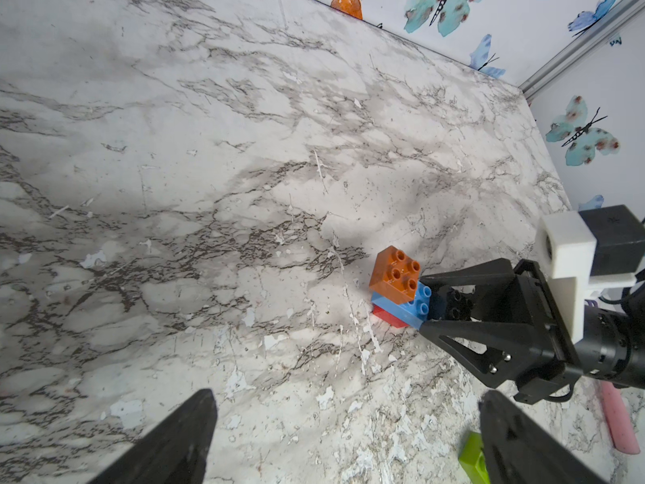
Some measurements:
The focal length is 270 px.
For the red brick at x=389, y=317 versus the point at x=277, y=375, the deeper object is the red brick at x=389, y=317.
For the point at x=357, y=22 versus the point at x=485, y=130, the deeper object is the point at x=485, y=130.
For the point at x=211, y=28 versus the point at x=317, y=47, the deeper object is the point at x=317, y=47.
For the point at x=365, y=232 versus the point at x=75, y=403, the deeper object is the point at x=365, y=232.
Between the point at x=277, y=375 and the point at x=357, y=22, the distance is 44.4cm.
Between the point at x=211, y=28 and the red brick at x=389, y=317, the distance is 31.6cm.
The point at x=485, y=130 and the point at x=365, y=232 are 36.3cm apart.
